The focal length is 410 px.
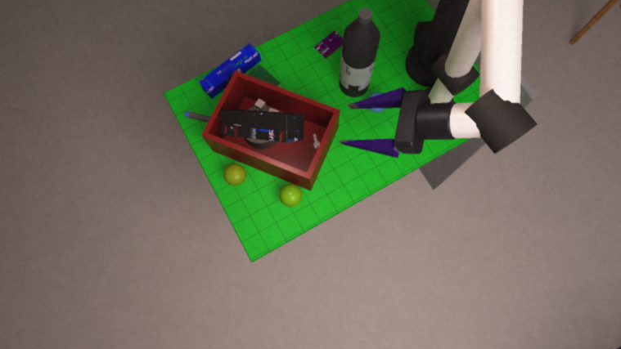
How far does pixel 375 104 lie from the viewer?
2.669ft

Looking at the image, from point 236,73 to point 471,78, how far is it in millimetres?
589

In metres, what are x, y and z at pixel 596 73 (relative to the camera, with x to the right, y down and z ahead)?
(1.502, -0.529, 2.152)

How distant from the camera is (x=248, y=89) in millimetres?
1139

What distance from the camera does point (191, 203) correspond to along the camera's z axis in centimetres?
200.1

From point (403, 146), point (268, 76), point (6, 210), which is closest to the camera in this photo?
point (403, 146)

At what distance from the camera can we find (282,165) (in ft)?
3.33

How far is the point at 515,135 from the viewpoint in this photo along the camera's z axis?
0.62 meters

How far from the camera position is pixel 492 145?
2.136 ft

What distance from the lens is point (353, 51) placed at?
0.98m

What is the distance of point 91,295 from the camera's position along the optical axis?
6.194 feet

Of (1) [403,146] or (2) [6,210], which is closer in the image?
(1) [403,146]

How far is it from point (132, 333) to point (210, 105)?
1.23 meters

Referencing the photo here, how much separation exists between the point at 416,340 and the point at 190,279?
107.0cm

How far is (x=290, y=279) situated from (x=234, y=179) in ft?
3.10

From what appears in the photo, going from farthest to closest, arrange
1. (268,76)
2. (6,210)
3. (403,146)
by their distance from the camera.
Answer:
1. (6,210)
2. (268,76)
3. (403,146)

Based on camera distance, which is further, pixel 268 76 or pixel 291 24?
pixel 291 24

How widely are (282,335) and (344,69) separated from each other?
1.26 metres

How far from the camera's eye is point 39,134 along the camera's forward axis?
212.2cm

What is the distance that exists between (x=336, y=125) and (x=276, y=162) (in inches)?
8.01

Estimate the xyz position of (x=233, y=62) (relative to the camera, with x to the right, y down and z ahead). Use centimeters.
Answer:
(-22.2, -32.3, 119.0)

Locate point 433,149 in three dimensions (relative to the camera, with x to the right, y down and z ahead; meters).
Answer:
(0.344, -0.069, 1.143)

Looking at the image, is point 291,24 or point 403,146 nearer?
point 403,146
